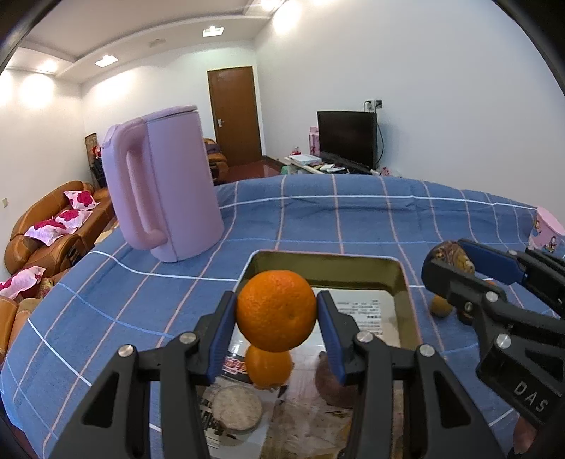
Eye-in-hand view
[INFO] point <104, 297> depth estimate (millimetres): 220
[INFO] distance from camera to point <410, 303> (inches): 5.6
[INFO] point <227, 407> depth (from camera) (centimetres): 10.3
